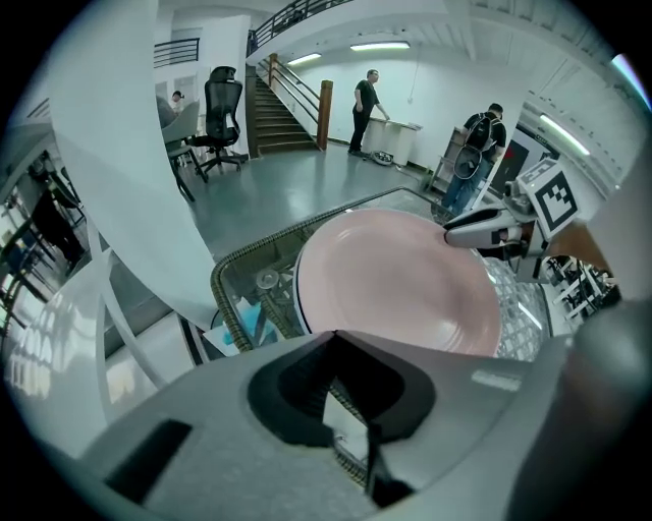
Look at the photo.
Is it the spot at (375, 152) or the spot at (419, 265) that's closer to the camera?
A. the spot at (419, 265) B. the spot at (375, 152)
A. the spot at (419, 265)
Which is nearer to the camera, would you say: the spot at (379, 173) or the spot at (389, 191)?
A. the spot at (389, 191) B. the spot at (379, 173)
A. the spot at (389, 191)
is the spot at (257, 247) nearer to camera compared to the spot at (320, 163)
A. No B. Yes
B. Yes
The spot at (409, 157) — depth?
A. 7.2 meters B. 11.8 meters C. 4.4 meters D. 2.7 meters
D. 2.7 meters
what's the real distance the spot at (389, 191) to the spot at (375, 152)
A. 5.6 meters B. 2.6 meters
B. 2.6 meters
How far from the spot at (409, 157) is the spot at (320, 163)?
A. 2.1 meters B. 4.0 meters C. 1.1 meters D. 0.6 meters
A. 2.1 meters
